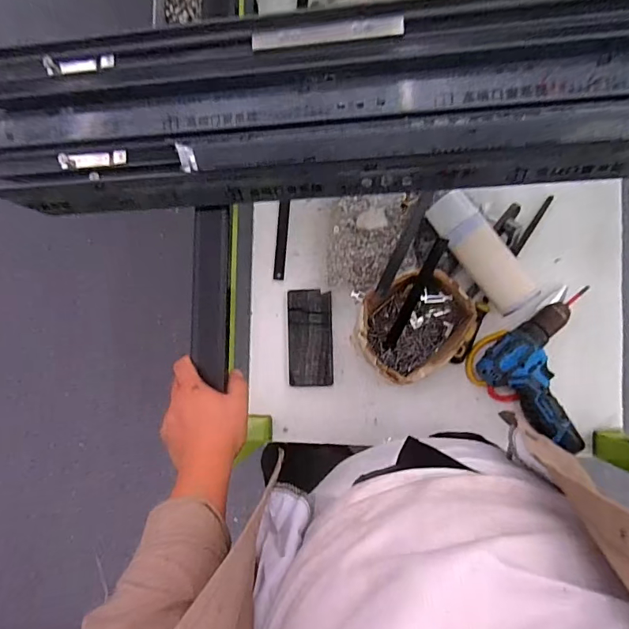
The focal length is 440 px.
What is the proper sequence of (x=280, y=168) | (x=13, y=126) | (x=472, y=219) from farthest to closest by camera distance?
(x=472, y=219) → (x=13, y=126) → (x=280, y=168)

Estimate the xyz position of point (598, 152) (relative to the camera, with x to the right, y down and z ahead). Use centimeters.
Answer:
(27.7, -15.8, 44.3)

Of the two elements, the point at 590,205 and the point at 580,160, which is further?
the point at 590,205

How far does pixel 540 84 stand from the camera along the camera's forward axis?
1.551 feet

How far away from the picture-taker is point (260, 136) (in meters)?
0.47

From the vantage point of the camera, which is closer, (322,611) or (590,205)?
(322,611)

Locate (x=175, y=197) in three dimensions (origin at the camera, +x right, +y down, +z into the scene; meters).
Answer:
(-0.164, -0.136, 0.525)

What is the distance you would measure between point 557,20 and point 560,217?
1.024 feet

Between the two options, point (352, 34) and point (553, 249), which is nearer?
point (352, 34)

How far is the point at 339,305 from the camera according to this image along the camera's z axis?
2.493 feet

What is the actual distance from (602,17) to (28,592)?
2023 mm

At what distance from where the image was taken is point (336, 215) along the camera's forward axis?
73.7 cm

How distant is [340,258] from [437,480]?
0.44 meters

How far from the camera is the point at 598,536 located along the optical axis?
0.27 metres

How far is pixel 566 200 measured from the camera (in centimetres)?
70.4

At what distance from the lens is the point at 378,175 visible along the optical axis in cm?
48.4

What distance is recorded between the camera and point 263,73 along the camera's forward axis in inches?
19.85

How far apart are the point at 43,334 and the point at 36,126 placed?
1.39 meters

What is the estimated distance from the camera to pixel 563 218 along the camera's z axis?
70.4cm

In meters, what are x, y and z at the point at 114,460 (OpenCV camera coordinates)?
(-0.753, 0.553, 1.639)

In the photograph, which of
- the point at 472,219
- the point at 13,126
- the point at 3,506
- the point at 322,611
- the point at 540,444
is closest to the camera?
the point at 322,611

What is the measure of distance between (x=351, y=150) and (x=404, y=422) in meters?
0.46

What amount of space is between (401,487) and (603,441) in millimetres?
469
